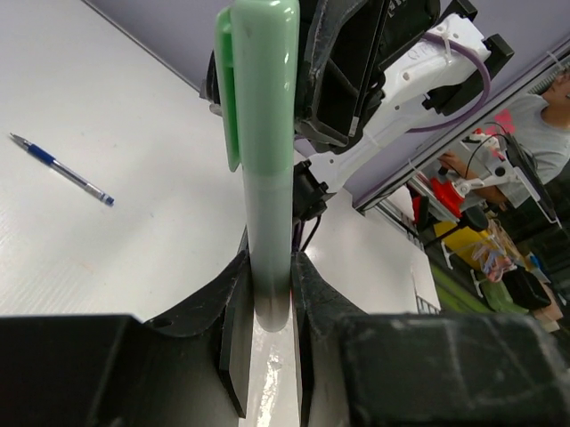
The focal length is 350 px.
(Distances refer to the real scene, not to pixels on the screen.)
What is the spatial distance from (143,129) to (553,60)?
0.768 meters

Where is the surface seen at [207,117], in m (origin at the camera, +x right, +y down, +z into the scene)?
(-0.167, -0.211, 0.728)

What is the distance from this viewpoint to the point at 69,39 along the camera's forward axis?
22.80 inches

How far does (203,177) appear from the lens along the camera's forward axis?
2.011 feet

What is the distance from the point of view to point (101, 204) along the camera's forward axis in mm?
451

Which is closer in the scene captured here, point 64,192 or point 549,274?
point 64,192

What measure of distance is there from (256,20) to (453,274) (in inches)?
160.20

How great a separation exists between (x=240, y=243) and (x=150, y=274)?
0.174 m

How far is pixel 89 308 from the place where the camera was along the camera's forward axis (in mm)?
372

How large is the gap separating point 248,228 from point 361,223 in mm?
834

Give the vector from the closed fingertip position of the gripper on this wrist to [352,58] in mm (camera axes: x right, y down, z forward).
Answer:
(39, -98, 28)

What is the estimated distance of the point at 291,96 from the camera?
8.4cm

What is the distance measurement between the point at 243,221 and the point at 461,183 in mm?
1208

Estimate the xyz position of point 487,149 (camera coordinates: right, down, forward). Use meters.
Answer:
(0.489, -0.170, 0.845)

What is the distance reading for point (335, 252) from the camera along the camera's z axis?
29.71 inches

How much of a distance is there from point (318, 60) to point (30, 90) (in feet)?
1.652

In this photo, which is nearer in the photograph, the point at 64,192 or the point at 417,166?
the point at 64,192

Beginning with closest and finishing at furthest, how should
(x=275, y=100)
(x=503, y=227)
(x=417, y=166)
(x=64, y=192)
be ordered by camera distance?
(x=275, y=100), (x=64, y=192), (x=417, y=166), (x=503, y=227)

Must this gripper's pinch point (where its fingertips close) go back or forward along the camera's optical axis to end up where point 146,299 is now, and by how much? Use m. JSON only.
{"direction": "forward", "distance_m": 0.272}

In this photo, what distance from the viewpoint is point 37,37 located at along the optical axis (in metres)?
0.536

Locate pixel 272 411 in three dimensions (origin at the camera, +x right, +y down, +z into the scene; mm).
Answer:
(-19, 239, 429)

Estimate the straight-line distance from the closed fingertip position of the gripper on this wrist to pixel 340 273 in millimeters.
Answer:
597

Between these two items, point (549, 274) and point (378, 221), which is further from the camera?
point (549, 274)

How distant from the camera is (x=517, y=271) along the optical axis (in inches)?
154.94

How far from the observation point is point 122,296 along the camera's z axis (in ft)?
1.323

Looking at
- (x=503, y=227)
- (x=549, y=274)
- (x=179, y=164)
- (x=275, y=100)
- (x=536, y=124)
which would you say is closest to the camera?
(x=275, y=100)

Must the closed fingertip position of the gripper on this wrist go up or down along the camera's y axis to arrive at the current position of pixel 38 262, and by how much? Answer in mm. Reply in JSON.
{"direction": "down", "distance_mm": 31}
